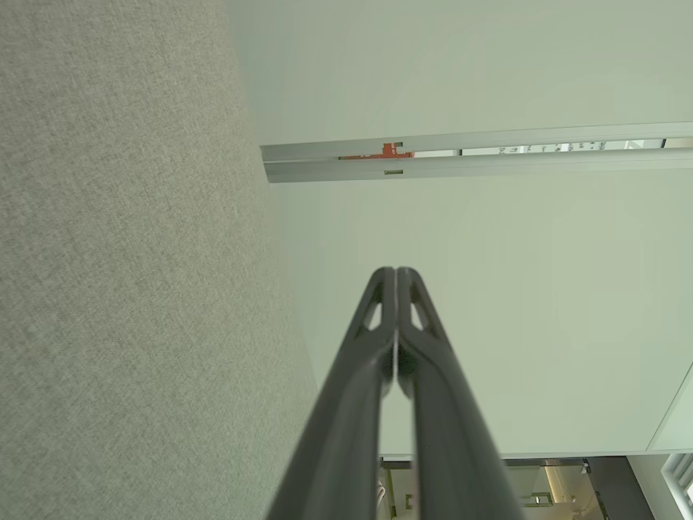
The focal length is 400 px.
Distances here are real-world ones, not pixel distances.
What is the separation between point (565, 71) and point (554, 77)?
0.018 meters

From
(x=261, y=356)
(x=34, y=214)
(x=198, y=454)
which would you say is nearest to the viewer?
(x=34, y=214)

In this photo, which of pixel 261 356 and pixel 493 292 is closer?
pixel 261 356

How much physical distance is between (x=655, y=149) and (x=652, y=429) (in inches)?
32.41

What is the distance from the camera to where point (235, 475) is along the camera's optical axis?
0.308 metres

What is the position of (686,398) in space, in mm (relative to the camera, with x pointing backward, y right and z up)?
(-904, 881, -362)

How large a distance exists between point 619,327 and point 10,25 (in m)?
1.024

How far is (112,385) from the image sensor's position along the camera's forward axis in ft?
0.649

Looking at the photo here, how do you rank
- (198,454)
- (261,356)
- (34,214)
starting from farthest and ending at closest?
(261,356) > (198,454) > (34,214)

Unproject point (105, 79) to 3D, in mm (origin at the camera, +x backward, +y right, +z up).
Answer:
(-200, -120, 90)

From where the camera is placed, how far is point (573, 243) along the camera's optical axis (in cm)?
72.3

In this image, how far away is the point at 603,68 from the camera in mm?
560

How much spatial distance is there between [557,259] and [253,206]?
0.641 meters

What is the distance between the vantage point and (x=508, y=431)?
1.062m

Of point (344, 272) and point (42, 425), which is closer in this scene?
point (42, 425)

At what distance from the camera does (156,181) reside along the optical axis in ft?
0.775

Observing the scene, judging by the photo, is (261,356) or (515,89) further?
(515,89)

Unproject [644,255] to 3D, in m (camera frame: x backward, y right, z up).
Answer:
(-0.711, 0.595, 0.010)

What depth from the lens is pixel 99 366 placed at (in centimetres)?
19.2

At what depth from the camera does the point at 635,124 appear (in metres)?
0.593

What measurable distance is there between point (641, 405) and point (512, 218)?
69.3 cm

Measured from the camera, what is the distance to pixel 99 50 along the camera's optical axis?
197mm

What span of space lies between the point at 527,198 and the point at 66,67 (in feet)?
2.268
